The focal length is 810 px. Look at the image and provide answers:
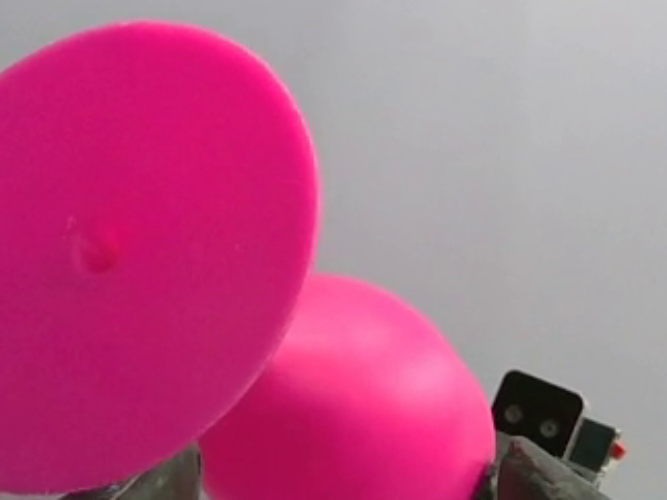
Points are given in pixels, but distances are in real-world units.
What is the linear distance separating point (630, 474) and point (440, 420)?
0.506 m

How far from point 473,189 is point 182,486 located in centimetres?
50.1

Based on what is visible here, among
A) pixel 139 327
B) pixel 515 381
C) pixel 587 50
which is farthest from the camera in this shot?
pixel 587 50

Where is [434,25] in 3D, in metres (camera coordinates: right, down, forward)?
(0.072, -0.158, 0.595)

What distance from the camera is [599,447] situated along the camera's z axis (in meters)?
0.365

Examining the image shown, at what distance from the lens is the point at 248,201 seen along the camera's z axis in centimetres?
10.0

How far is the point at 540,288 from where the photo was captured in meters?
0.619

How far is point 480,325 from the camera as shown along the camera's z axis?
622 mm

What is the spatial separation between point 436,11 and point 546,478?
52.2 centimetres

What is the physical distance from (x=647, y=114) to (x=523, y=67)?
0.323 feet

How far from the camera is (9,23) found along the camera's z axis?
0.604 metres

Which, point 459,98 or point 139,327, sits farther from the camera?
point 459,98

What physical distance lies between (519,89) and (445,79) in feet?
0.179

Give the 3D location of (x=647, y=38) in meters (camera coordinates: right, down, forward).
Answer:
(0.226, -0.151, 0.594)

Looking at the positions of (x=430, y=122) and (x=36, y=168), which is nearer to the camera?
(x=36, y=168)

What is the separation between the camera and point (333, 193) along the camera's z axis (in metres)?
0.608

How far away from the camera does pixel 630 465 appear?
644mm

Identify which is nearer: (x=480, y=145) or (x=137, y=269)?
(x=137, y=269)

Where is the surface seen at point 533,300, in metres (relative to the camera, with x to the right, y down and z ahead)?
(0.155, 0.039, 0.621)

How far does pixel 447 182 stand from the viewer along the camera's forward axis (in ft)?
1.994

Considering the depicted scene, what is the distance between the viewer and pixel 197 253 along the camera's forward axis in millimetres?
99

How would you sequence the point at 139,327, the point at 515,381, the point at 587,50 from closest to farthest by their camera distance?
the point at 139,327 < the point at 515,381 < the point at 587,50
